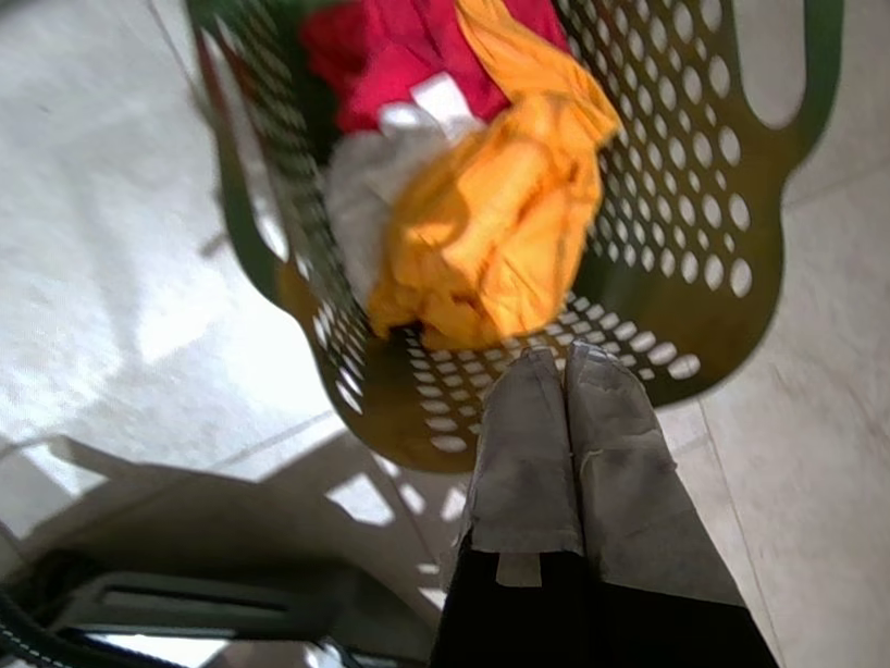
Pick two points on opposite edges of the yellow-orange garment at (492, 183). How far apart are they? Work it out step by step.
Physical span ≈ 13.9 cm
Edge pixels: (429, 164), (593, 215)
Span in the image = √((593 - 429)² + (215 - 164)²) = 172 px
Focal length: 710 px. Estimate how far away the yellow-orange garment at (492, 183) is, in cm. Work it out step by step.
Distance from the camera = focal length × physical span / span in the image = 710 × 13.9 / 172 = 57.4 cm
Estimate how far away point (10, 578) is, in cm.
65.8
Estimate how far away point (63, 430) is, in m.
0.64
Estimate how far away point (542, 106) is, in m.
0.52
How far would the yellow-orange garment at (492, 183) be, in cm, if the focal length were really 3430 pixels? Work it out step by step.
Distance from the camera = focal length × physical span / span in the image = 3430 × 13.9 / 172 = 277.2 cm
